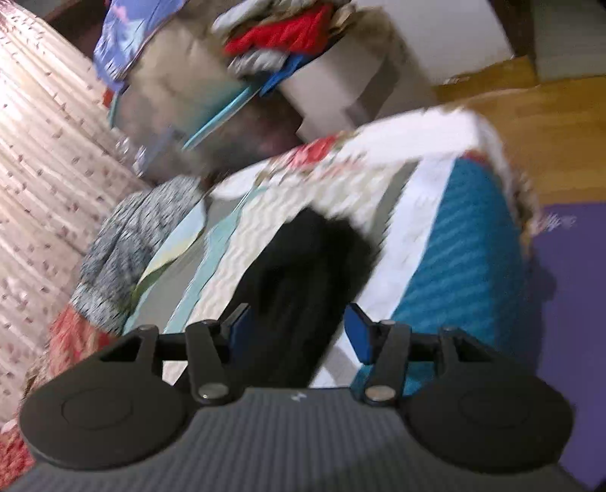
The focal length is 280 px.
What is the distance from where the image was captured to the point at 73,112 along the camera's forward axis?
963 mm

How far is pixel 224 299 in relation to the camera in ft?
1.171

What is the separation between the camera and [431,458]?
1.35 inches

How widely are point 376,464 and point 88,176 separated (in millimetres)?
1487

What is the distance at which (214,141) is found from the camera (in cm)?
67.8

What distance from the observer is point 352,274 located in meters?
0.212

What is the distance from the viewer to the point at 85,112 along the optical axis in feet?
3.297

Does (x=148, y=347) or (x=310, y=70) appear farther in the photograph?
(x=310, y=70)

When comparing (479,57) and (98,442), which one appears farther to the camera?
(479,57)

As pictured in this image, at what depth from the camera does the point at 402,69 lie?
496 millimetres

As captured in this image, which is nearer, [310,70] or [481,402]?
[481,402]

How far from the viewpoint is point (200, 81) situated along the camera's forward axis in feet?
1.699

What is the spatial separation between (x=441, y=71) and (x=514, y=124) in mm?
504

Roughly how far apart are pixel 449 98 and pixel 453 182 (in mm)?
1238

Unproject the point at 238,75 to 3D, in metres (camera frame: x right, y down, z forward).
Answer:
(-0.114, -0.330, 0.480)

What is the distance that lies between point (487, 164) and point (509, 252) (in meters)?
0.093

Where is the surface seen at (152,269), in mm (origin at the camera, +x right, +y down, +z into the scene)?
(-366, 67, 653)

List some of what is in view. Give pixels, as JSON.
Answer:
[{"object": "purple mat", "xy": [568, 302]}, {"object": "pants", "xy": [303, 276]}]
